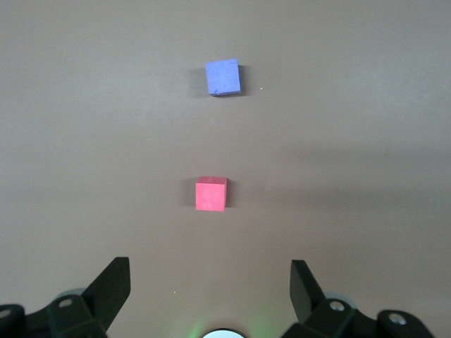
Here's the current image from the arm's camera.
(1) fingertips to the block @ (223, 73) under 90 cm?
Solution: yes
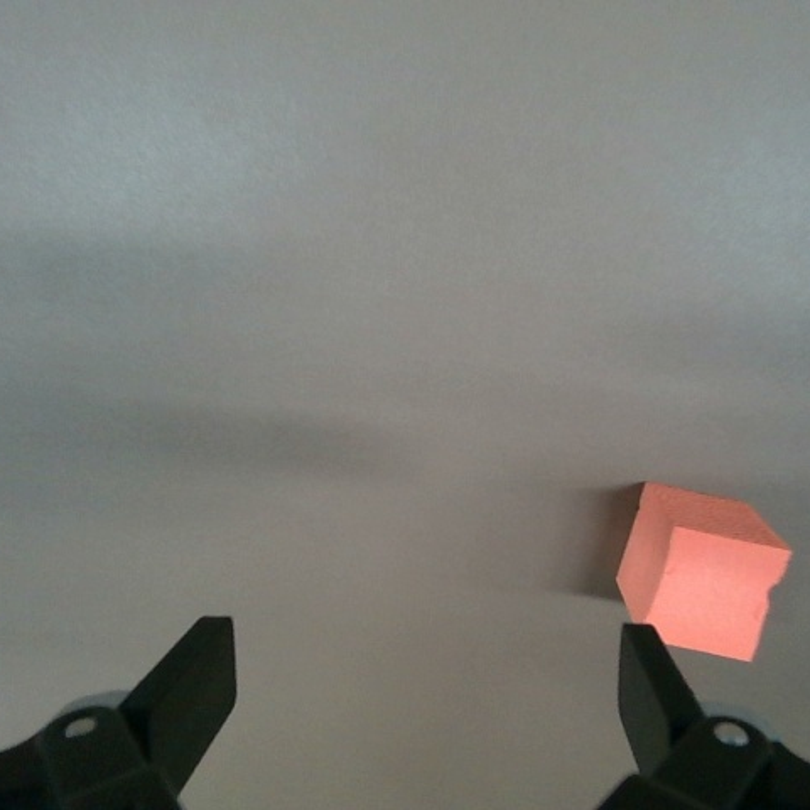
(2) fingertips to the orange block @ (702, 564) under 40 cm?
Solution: yes
